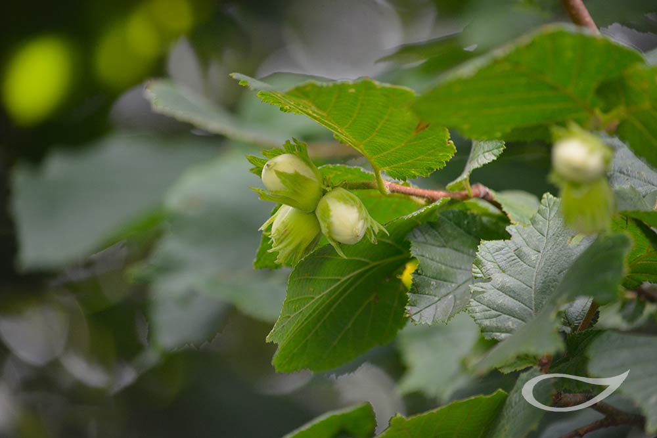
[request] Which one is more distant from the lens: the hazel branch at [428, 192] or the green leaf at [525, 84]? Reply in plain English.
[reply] It would be the hazel branch.
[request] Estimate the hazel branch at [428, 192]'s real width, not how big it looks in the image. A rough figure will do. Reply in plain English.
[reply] I'd say 3 millimeters.
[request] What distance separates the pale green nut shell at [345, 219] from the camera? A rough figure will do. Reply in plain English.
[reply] That's 298 millimeters.
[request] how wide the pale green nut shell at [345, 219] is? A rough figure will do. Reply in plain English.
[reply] About 16 millimeters.
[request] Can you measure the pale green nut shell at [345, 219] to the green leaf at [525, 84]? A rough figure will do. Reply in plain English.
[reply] I get 71 millimeters.
